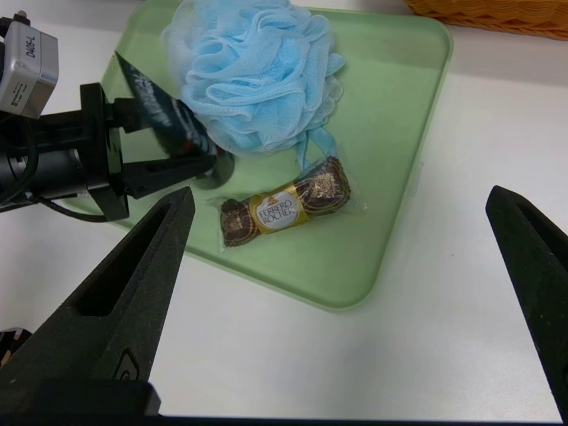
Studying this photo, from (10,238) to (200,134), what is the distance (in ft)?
1.06

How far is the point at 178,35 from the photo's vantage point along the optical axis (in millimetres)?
312

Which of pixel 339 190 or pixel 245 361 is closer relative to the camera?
pixel 339 190

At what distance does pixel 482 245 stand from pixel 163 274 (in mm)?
258

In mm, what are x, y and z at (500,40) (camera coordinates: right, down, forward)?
(185, -147, 316)

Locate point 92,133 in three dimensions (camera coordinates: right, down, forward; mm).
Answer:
(-141, -59, 291)

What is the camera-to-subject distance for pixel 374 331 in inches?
11.70

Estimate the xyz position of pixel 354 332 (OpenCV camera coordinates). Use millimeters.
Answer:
(56, 96, 303)

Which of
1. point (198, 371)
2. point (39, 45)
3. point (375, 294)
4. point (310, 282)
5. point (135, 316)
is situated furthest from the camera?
point (198, 371)

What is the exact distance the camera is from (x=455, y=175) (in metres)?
0.30

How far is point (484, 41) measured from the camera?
0.32 meters

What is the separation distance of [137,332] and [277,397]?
0.27 meters

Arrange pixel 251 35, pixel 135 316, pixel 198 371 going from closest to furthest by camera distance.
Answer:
1. pixel 135 316
2. pixel 251 35
3. pixel 198 371

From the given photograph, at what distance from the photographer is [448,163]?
1.009 feet

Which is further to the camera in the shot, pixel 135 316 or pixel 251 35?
pixel 251 35

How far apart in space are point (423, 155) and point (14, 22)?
0.29 m

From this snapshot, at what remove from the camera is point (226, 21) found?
28.5 cm

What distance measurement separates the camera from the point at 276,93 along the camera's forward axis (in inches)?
11.34

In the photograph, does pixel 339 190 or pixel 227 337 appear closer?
pixel 339 190

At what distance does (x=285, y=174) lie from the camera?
1.174 feet

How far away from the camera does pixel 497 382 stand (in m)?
0.26

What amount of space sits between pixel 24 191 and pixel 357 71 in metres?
0.29

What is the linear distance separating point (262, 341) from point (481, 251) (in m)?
0.19
